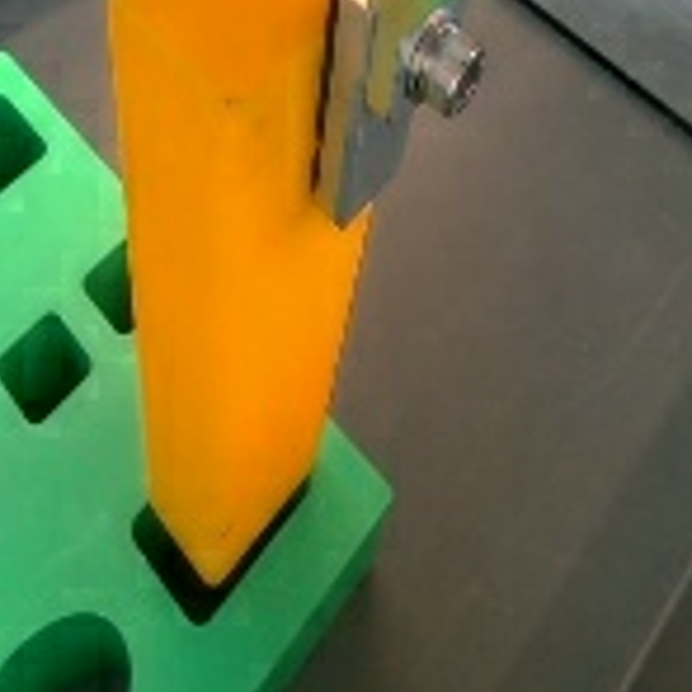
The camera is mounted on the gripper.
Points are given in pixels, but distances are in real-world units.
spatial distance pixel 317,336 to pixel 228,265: 55 mm
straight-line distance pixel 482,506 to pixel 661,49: 223 mm
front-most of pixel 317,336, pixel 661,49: Pixel 317,336
